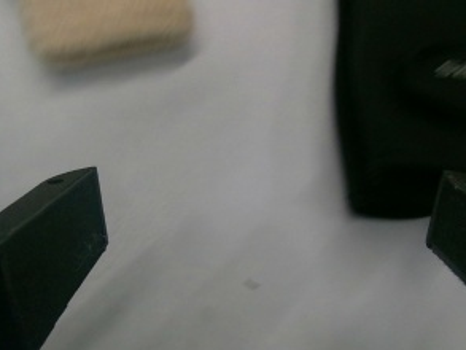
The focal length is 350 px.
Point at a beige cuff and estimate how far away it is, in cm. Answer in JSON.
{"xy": [104, 26], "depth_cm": 14.2}
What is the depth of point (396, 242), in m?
0.14
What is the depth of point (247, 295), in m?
0.12
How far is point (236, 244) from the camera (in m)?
0.13
